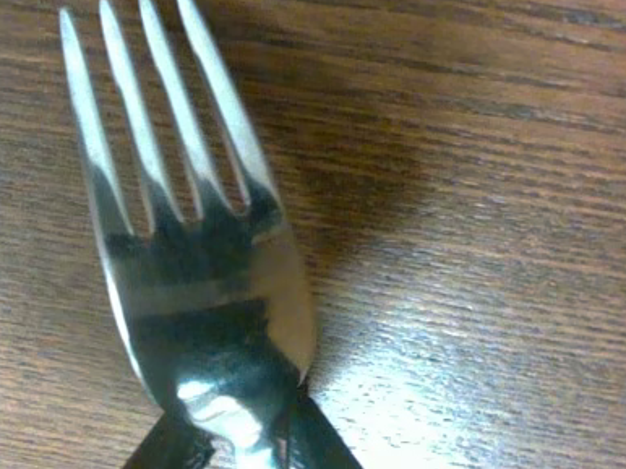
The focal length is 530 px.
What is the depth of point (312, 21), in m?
0.078
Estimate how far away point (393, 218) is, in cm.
8.6
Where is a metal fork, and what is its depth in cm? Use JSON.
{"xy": [206, 276], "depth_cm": 7.7}
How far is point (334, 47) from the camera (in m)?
0.079
